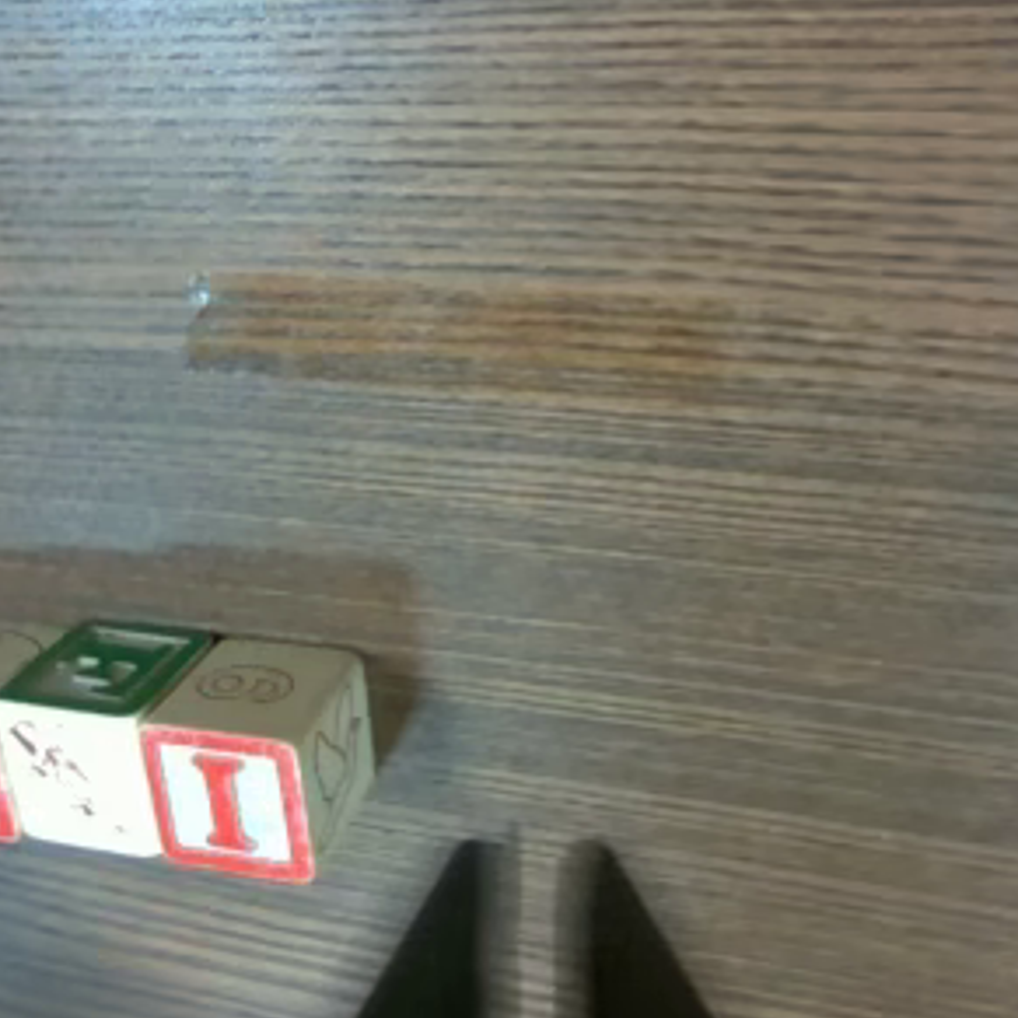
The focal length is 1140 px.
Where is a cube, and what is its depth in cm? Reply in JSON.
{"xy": [260, 725], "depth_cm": 18.8}
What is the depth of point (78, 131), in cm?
18.6
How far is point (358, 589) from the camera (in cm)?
20.4
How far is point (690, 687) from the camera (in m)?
0.196
